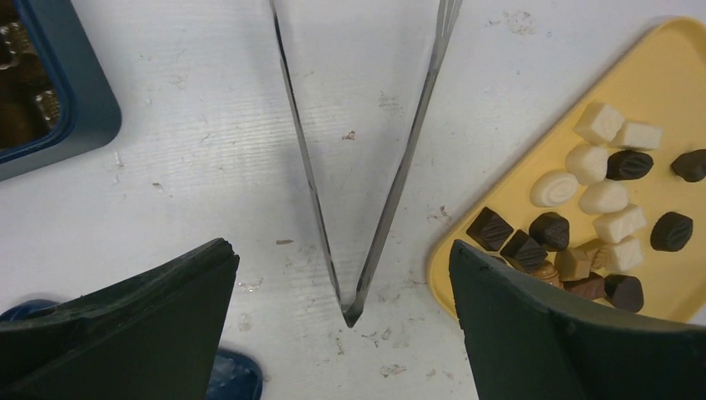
Suppose a check flags an error unless the cream cube at (x=599, y=124) sits left of the gripper from the camera's view. Would the check pass? Answer: No
When listing objects in order starting from the image's right edge, does the cream cube at (x=599, y=124) come before or after the gripper? Answer: Before
